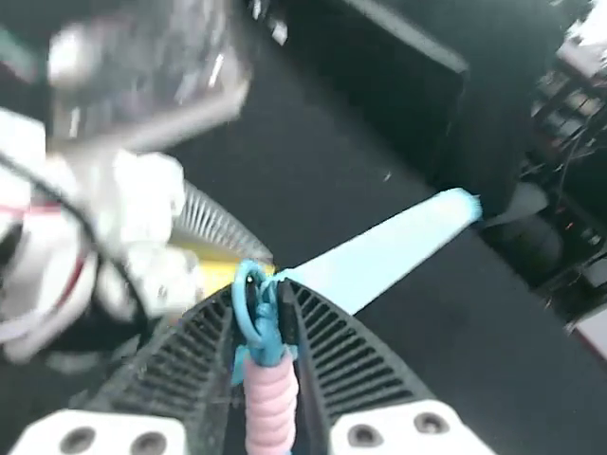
What's the camera's distance to the spot at [333, 212]?
About 39.0 cm
Depth reading at the pink ribbed tag located at [270, 404]?
About 12.6 cm
How much larger is the depth of the spot at [268, 439] than that of the spot at [434, 427]?
About 5.1 cm
Give me the range from the camera to the spot at [246, 20].
About 55.7 cm
